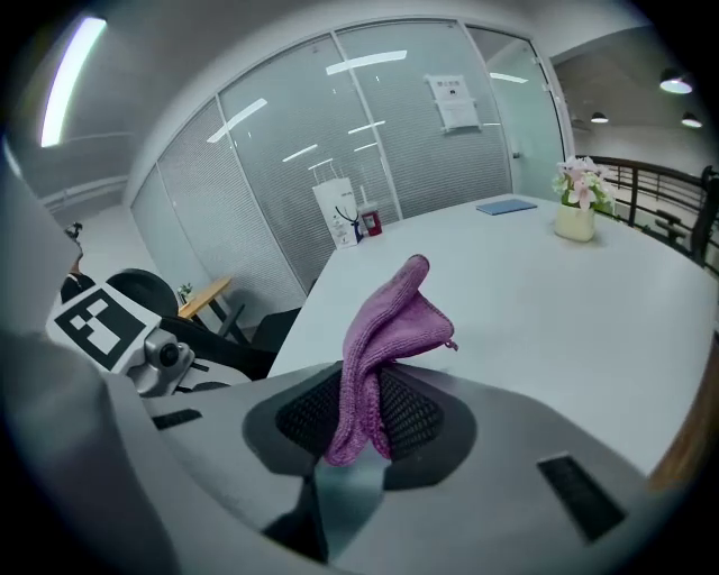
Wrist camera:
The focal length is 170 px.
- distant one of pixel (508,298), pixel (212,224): pixel (212,224)
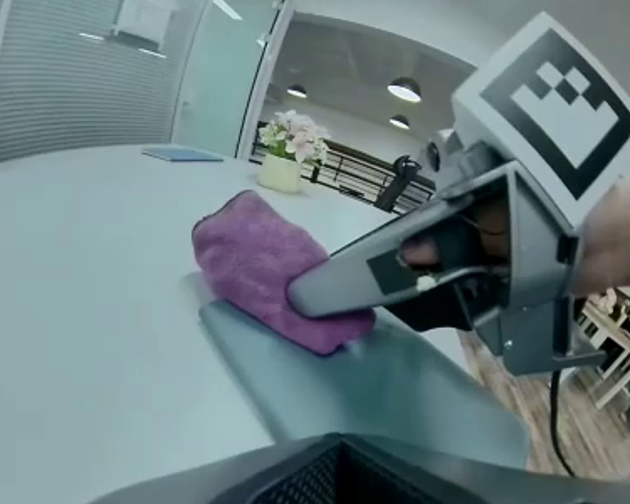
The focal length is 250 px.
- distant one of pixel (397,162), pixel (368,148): pixel (368,148)
